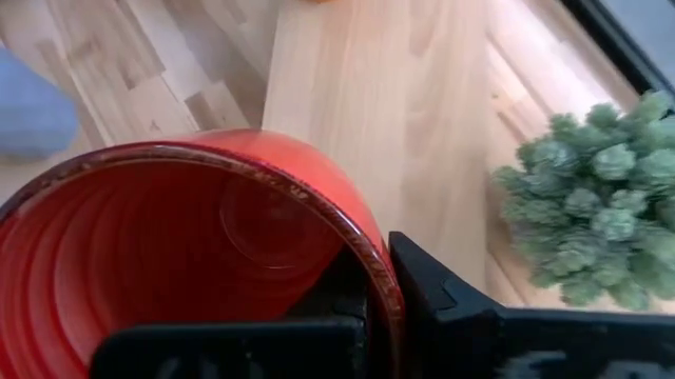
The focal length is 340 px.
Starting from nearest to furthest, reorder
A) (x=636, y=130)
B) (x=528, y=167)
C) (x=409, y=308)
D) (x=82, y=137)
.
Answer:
(x=409, y=308), (x=636, y=130), (x=528, y=167), (x=82, y=137)

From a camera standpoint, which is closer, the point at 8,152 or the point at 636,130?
the point at 636,130

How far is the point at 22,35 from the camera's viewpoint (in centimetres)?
35.7

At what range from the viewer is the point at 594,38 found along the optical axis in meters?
0.36

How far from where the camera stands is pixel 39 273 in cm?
9.3

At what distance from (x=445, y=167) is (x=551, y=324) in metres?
0.27

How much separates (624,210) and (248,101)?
31.9 cm

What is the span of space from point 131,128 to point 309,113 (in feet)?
0.62

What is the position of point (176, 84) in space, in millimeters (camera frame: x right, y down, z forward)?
(-173, -108, 350)

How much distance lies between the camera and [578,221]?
0.22m

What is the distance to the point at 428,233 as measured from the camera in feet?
0.92

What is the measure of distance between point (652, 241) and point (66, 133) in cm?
47.3

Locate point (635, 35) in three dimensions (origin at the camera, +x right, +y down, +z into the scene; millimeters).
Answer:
(303, -161, 353)

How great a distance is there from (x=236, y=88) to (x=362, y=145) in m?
0.15

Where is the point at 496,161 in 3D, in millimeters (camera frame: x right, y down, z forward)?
(151, -28, 339)

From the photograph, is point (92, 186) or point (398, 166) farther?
point (398, 166)

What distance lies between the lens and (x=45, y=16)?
362mm

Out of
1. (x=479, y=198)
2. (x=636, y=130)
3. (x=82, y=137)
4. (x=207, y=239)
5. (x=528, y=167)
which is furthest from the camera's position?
(x=82, y=137)

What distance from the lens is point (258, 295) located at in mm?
138

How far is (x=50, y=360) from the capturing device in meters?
0.10

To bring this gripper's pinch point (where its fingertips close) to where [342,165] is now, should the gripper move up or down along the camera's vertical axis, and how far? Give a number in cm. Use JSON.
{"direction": "up", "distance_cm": 3.9}

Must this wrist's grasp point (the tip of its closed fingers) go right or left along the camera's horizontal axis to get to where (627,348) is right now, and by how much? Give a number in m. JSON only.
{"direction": "right", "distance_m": 0.019}

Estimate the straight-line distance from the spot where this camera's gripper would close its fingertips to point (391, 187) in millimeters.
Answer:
182

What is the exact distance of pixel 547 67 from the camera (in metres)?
0.36

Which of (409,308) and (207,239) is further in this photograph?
(207,239)

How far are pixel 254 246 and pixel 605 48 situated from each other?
0.42 meters

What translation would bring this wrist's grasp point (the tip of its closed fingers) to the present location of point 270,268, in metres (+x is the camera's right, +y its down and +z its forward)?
(-0.042, 0.016, 0.039)
